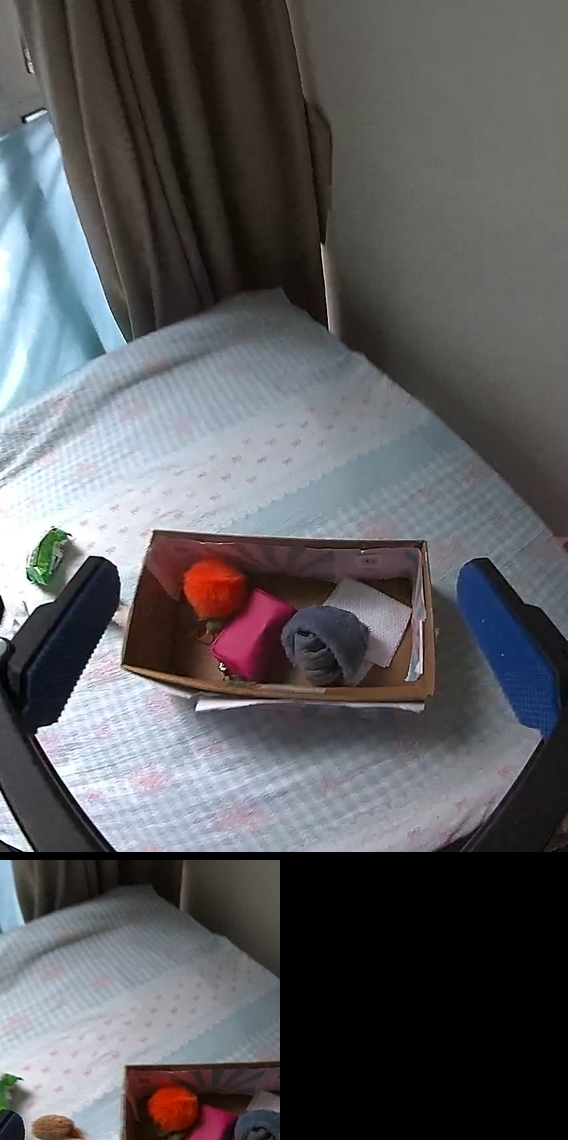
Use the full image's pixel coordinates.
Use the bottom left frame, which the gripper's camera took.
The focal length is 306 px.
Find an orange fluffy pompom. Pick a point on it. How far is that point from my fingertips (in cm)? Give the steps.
Where the fingertips would meet: pixel (152, 1112), depth ≈ 13.1 cm
Orange fluffy pompom: pixel (173, 1106), depth ≈ 44.4 cm
Ahead = object depth - fingertip depth = 44.4 - 13.1 = 31.3 cm
Right of the fingertips ≈ 3.0 cm
Down from the fingertips ≈ 7.5 cm
Total distance = √(ahead² + right² + down²) = √(31.3² + 3.0² + 7.5²) = 32.3 cm
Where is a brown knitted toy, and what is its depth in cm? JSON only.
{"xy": [53, 1128], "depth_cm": 44.5}
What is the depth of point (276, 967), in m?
0.816
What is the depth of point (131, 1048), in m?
0.561
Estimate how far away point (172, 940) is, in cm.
77.3
